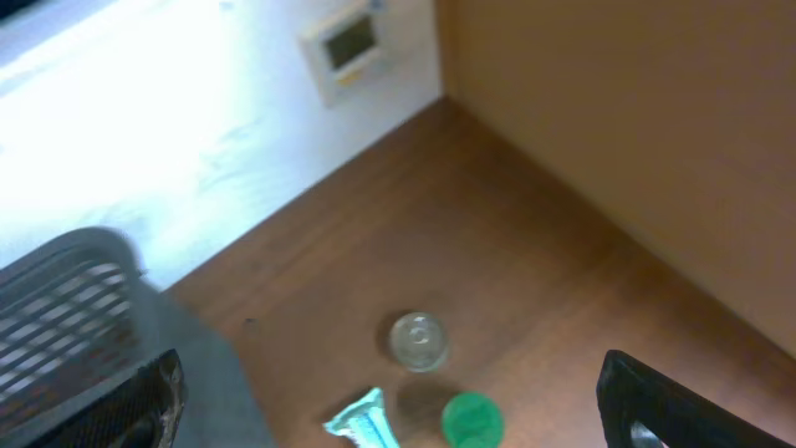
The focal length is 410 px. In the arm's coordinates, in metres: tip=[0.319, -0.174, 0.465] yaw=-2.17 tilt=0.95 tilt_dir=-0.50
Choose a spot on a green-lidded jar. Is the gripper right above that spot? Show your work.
Green-lidded jar: at (474, 424)
Going straight down, the gripper lands at: (448, 432)
Offset right in the image ≈ 0.027 m
Offset up in the image ≈ 0.008 m
Image right, in the arm's axes = (cos(yaw), sin(yaw)) = (cos(-2.17), sin(-2.17)) = (-0.564, -0.826)
Image up, in the arm's axes = (-sin(yaw), cos(yaw)) = (0.826, -0.564)
Move = offset right * image right + offset up * image up = 0.027 * (-0.564, -0.826) + 0.008 * (0.826, -0.564) = (-0.009, -0.027) m
New position = tip + move = (0.319, -0.174) + (-0.009, -0.027) = (0.310, -0.201) m
Length of the move = sqrt((-0.009)^2 + (-0.027)^2) = 0.028 m
Lined up (within 0.02 m)? 0.028 >= 0.02, so no
